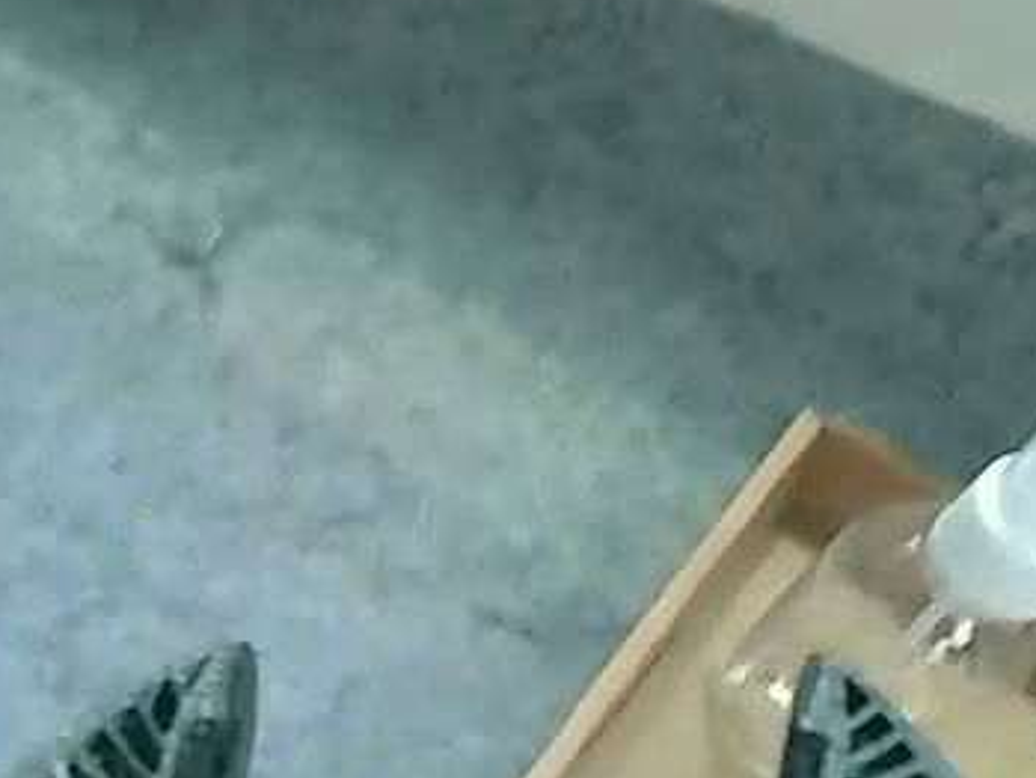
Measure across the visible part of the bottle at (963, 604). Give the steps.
True size ≈ 3.7 cm
Endpoints: (903, 502), (1012, 686)
Apparent size = √((1012 − 903)² + (686 − 502)²) = 214 px
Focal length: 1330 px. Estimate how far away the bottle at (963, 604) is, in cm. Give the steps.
Distance from the camera = focal length × true size ÷ apparent size = 1330 × 3.7 ÷ 214 = 23.0 cm
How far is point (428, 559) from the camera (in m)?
0.335
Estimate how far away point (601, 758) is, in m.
0.310
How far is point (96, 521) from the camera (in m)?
0.337
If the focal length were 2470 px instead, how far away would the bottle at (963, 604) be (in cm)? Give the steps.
Distance from the camera = focal length × true size ÷ apparent size = 2470 × 3.7 ÷ 214 = 42.7 cm
